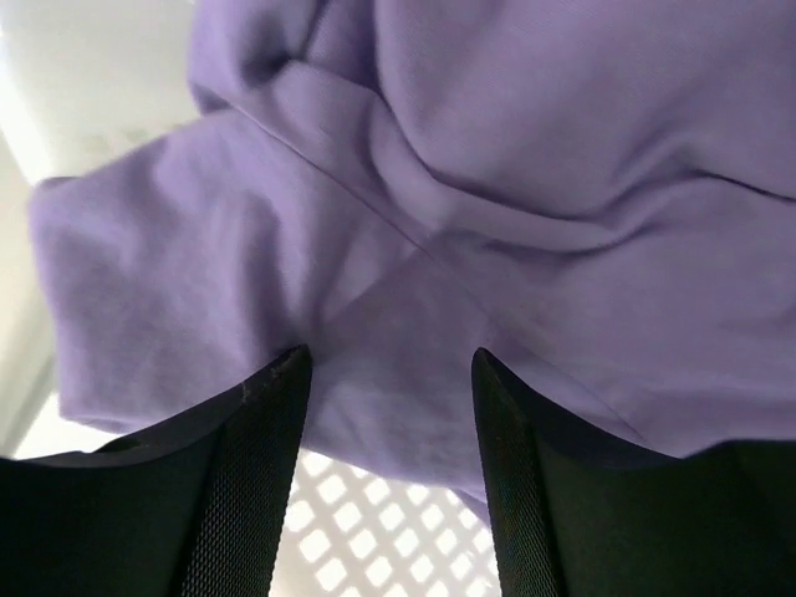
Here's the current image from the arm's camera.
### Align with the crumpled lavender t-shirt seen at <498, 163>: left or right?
right

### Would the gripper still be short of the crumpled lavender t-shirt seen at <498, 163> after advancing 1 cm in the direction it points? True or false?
true

